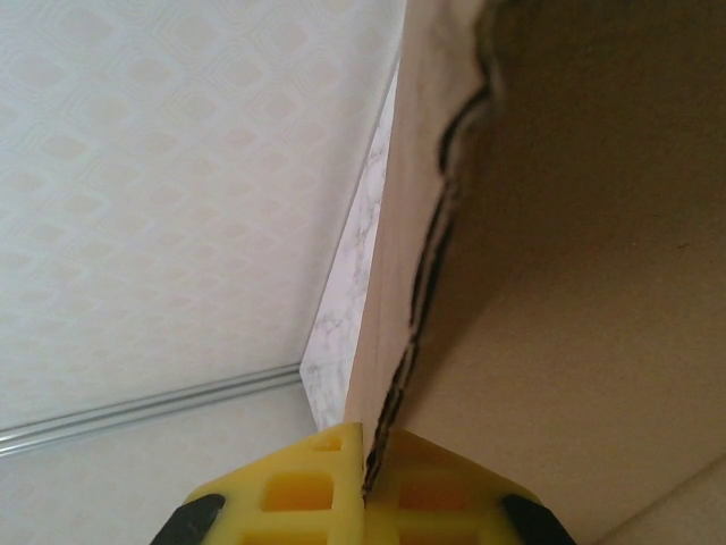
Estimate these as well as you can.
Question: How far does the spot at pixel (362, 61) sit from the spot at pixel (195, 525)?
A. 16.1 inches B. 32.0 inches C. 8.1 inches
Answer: A

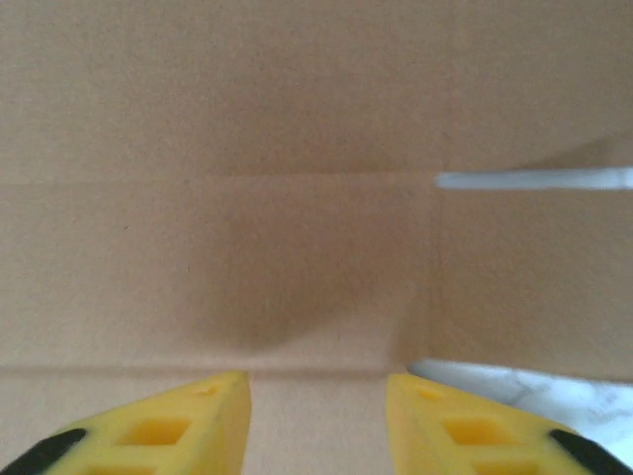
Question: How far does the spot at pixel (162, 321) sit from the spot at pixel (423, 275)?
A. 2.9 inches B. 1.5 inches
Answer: A

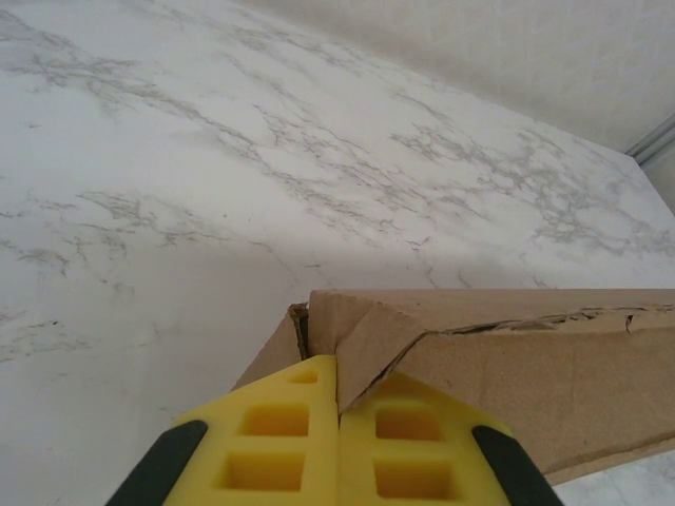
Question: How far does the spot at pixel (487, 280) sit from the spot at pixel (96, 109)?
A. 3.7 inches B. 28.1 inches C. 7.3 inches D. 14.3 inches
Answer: D

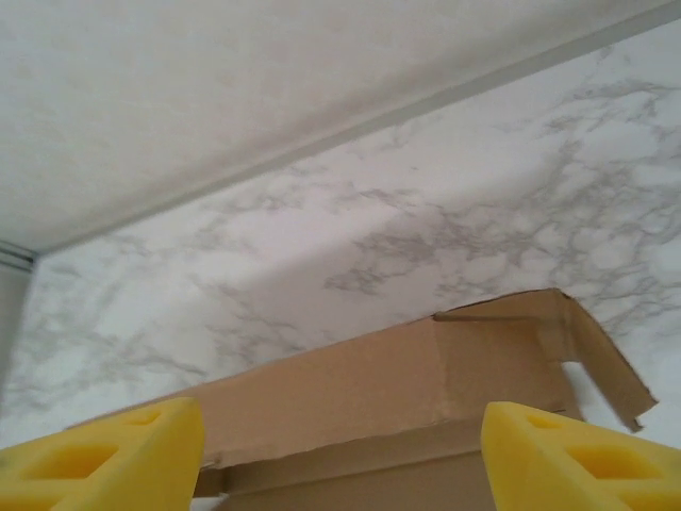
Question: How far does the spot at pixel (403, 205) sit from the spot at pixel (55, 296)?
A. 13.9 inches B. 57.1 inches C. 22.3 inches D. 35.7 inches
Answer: C

